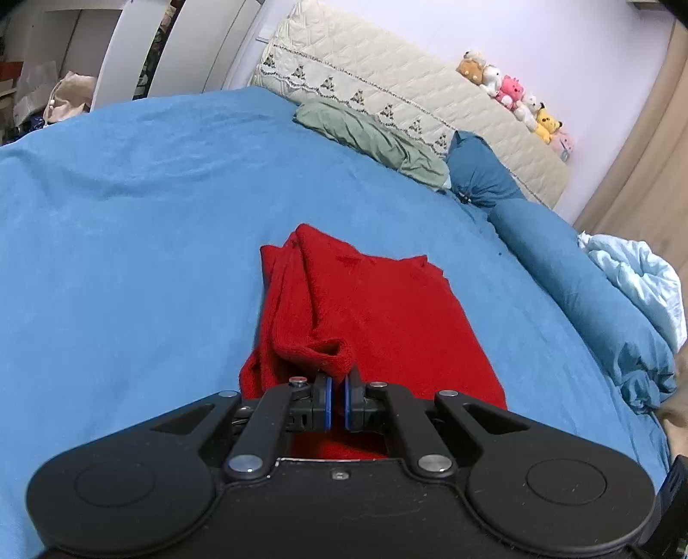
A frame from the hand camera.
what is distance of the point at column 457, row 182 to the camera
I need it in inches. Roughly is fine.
53 inches
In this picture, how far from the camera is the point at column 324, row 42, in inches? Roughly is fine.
45 inches
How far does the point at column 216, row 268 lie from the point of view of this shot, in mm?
264 millimetres
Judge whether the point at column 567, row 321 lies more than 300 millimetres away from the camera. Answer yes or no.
yes
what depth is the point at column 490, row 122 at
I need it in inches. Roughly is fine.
53 inches
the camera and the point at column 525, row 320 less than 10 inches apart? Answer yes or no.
no
